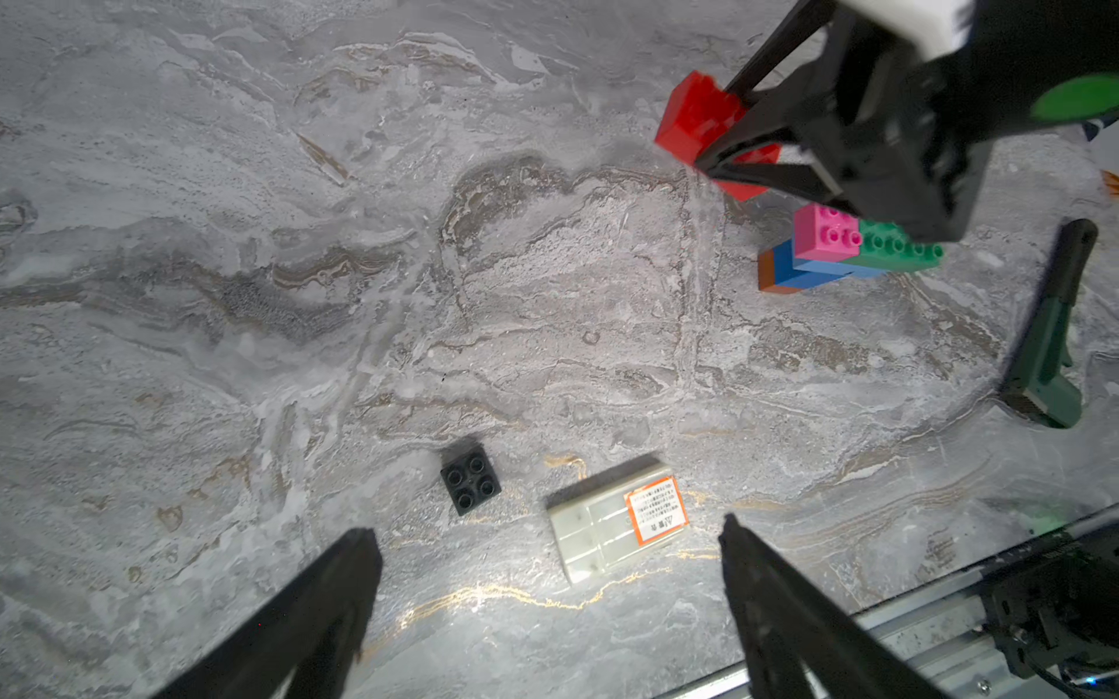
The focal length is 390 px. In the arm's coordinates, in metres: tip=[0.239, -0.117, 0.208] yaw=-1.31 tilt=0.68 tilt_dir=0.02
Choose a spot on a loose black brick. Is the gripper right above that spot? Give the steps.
Loose black brick: at (471, 478)
Where the gripper would land: (501, 457)
Offset right in the image ≈ -0.022 m
Offset up in the image ≈ -0.011 m
Image right, in the arm's axes = (cos(yaw), sin(yaw)) = (cos(-1.31), sin(-1.31)) = (0.258, -0.966)
Image up, in the arm's axes = (-sin(yaw), cos(yaw)) = (0.966, 0.258)
Move = offset right · image right + offset up · image up = -0.022 · (0.258, -0.966) + (-0.011) · (0.966, 0.258) = (-0.016, 0.018) m
Target = tip + move = (0.239, -0.117) + (-0.016, 0.018) = (0.223, -0.099) m
Distance to move = √((-0.016)² + 0.018²) = 0.024 m
Lined up (within 0.02 m)? 0.024 ≥ 0.02, so no
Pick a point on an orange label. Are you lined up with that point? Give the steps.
Orange label: at (659, 511)
Where the gripper would land: (501, 457)
Offset right in the image ≈ 0.113 m
Offset up in the image ≈ -0.036 m
Image right, in the arm's axes = (cos(yaw), sin(yaw)) = (cos(-1.31), sin(-1.31)) = (0.258, -0.966)
Image up, in the arm's axes = (-sin(yaw), cos(yaw)) = (0.966, 0.258)
Move = offset right · image right + offset up · image up = 0.113 · (0.258, -0.966) + (-0.036) · (0.966, 0.258) = (-0.006, -0.118) m
Target = tip + move = (0.239, -0.117) + (-0.006, -0.118) = (0.233, -0.235) m
Distance to move = √((-0.006)² + (-0.118)²) = 0.118 m
Lined up (within 0.02 m)? 0.118 ≥ 0.02, so no
